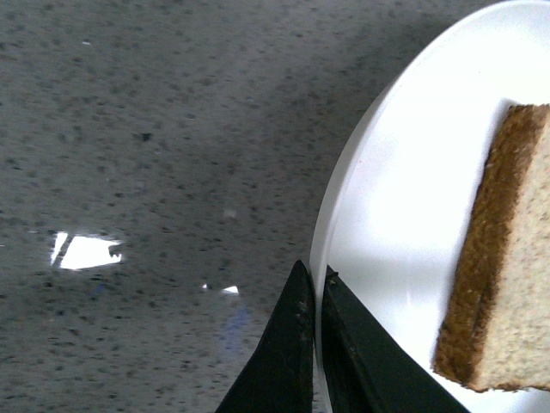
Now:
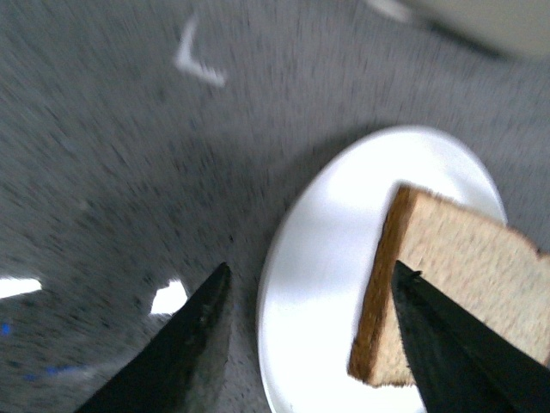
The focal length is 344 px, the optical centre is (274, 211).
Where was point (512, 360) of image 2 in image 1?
on the gripper
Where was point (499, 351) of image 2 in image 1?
on the gripper
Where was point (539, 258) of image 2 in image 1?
out of view
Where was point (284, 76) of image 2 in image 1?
out of view
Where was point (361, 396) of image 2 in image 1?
out of view
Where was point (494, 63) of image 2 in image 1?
out of view
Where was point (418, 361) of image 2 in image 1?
on the gripper
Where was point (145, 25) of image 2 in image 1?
out of view
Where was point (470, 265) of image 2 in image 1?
out of view
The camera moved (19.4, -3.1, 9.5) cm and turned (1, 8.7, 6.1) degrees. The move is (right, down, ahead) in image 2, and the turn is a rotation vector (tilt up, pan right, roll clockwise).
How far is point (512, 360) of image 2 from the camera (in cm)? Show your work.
In image 1: it moves with the camera, so can't triangulate
Depth by eye ≈ 6.4 cm
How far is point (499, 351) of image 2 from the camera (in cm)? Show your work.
In image 1: it moves with the camera, so can't triangulate
Depth by eye ≈ 6.6 cm
